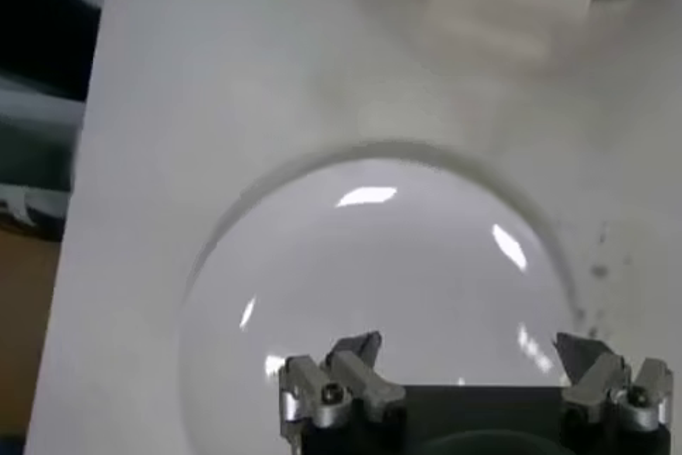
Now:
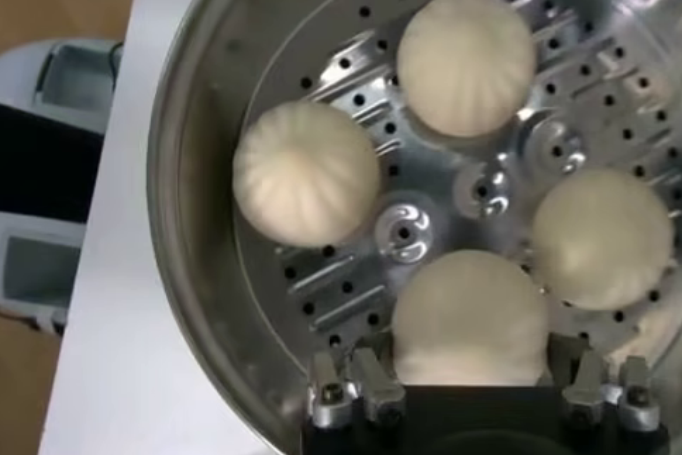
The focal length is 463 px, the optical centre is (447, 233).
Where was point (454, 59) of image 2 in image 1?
out of view
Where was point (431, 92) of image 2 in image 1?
out of view
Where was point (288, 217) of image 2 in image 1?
out of view
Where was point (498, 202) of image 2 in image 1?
out of view
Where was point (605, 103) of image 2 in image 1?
out of view
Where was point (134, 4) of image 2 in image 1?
out of view
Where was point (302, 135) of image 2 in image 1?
out of view
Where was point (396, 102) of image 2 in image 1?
out of view
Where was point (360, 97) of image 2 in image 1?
out of view
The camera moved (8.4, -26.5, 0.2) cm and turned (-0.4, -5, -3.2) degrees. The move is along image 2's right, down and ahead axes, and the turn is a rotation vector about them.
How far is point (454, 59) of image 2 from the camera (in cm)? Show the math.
In image 1: out of view, so can't triangulate
Estimated depth ≈ 22.8 cm
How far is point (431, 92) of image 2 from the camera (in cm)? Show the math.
In image 1: out of view, so can't triangulate
Estimated depth ≈ 23.8 cm
